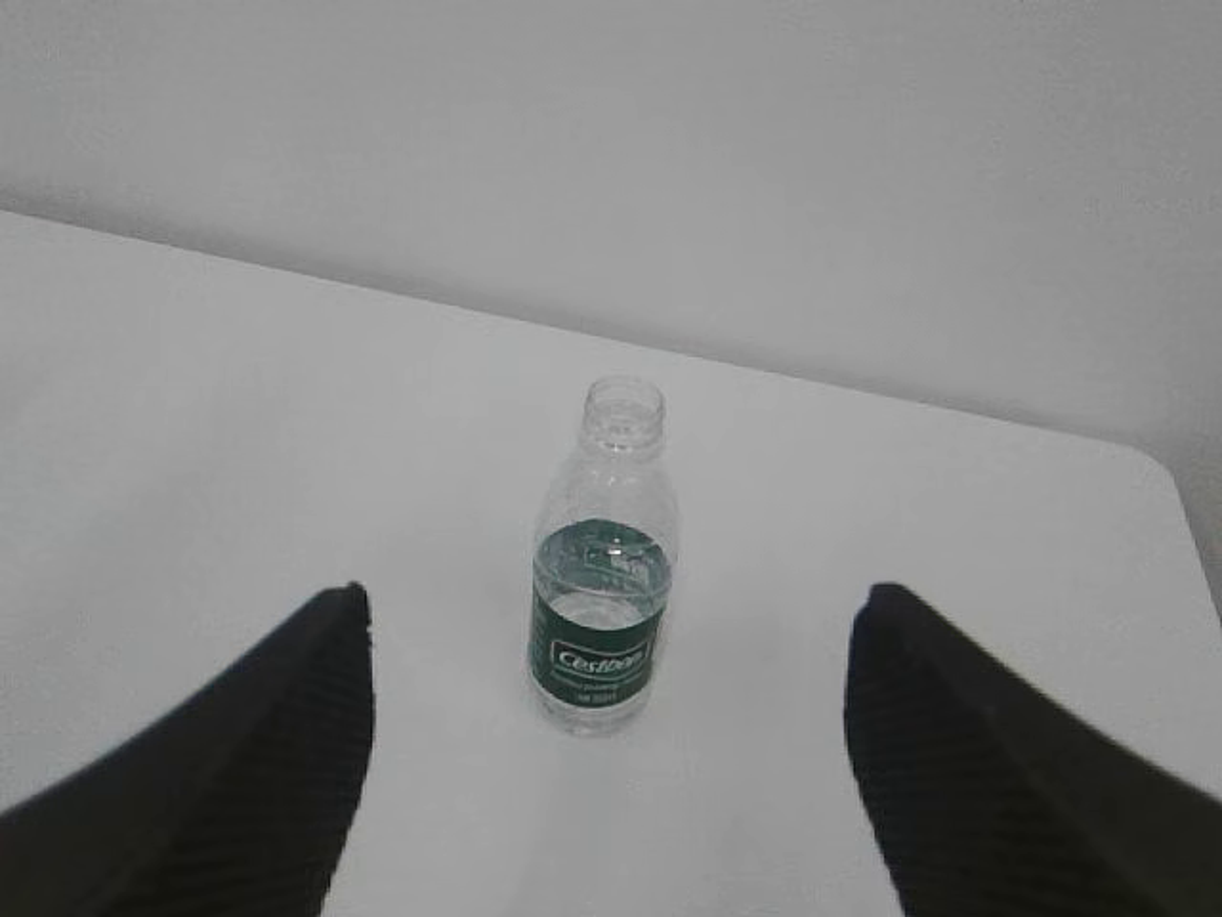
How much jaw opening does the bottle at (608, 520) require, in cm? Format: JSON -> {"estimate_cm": 5.7}
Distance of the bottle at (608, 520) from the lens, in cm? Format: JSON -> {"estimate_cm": 35.8}
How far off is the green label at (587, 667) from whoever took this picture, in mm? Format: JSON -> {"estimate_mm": 393}
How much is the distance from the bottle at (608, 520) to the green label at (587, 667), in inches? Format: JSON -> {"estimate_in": 2.9}
